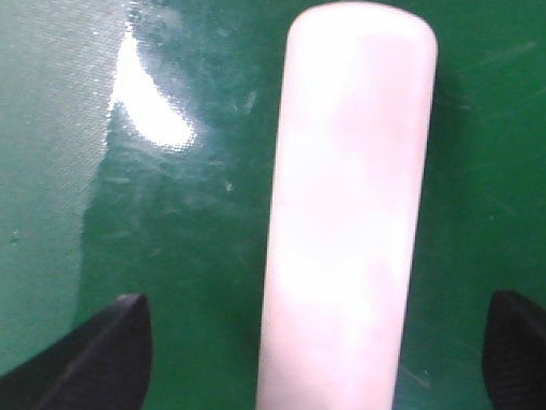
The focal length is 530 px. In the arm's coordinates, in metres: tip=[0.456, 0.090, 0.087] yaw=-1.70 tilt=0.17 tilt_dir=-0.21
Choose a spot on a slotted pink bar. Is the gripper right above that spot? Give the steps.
Slotted pink bar: at (360, 58)
Where the gripper would land: (317, 297)
Error right in the image ~ 0.009 m
Error up in the image ~ 0.062 m
Image right, in the arm's axes = (cos(yaw), sin(yaw)) = (cos(-1.70), sin(-1.70)) = (-0.129, -0.992)
Image up, in the arm's axes = (-sin(yaw), cos(yaw)) = (0.992, -0.129)
Move = error right * image right + error up * image up = 0.009 * (-0.129, -0.992) + 0.062 * (0.992, -0.129) = (0.060, -0.017) m
Goal = tip + move = (0.456, 0.090) + (0.060, -0.017) = (0.516, 0.073) m
Length of the move = sqrt(0.060**2 + (-0.017)**2) = 0.062 m
Lined up (within 0.02 m)? 0.062 >= 0.02, so no
